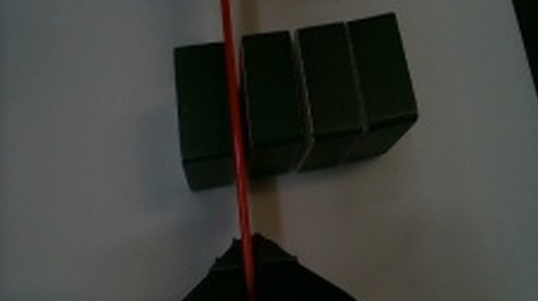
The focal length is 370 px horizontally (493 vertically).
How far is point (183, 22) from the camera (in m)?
0.18
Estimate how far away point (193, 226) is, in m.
0.17
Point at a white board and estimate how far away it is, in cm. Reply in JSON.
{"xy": [79, 245], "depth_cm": 16.6}
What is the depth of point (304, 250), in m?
0.17
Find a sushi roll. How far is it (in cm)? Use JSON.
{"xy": [328, 98], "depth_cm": 14.0}
